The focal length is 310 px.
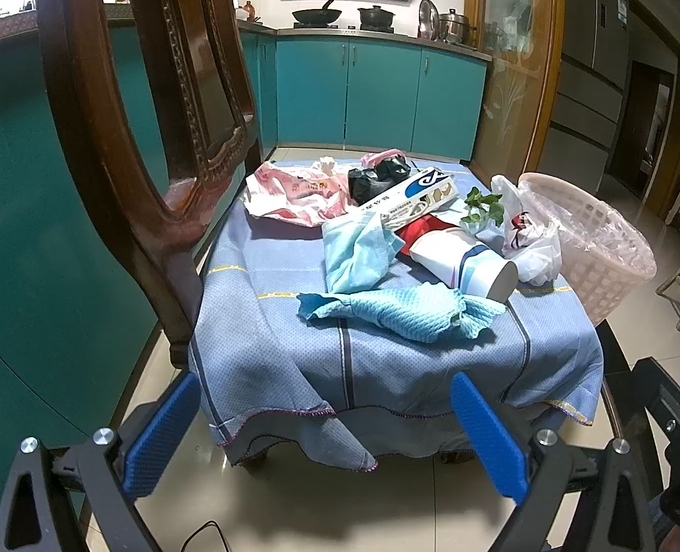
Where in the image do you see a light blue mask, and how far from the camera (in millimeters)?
(356,250), 286 millimeters

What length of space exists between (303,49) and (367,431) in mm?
1921

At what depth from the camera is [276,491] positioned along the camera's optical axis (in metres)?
0.472

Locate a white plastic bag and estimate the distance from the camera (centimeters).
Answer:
[531,245], 28.2 centimeters

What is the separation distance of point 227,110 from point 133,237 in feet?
0.867

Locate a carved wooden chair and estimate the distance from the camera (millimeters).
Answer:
(95,138), 112 millimeters

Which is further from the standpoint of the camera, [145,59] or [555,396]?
[555,396]

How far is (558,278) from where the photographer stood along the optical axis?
0.307 metres

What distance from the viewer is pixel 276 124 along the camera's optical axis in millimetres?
1747

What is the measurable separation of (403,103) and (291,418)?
191.4cm

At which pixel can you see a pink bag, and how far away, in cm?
(291, 192), 35.7 cm

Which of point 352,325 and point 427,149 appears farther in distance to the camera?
point 427,149

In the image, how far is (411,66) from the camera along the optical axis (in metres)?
1.497

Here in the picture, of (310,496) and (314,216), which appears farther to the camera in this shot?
(310,496)

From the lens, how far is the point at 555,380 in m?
0.252

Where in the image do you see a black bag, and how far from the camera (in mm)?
(376, 175), 376 mm

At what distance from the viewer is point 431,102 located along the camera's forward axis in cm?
163.9

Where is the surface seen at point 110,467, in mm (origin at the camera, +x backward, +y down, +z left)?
(-46, 45, 54)

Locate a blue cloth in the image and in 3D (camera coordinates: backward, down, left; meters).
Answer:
(286,325), at (-0.253, 0.041, 0.045)

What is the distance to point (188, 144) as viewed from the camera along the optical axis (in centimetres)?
23.1

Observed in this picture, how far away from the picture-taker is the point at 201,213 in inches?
9.67

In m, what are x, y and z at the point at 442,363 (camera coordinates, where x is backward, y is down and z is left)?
(-0.232, 0.070, -0.084)

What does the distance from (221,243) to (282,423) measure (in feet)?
0.614
